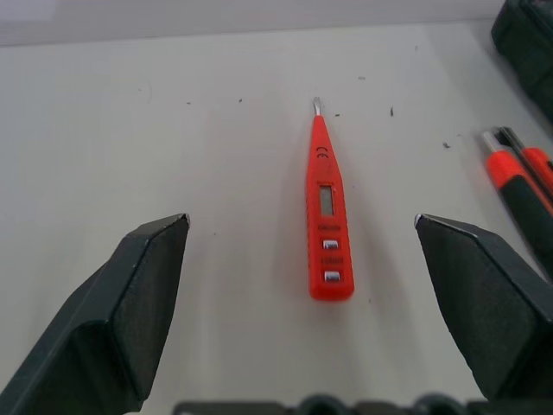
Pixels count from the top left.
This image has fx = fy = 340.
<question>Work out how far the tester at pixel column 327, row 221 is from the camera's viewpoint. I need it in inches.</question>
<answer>Roughly 5.7 inches.</answer>
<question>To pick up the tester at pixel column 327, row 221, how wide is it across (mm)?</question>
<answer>Around 17 millimetres across.</answer>
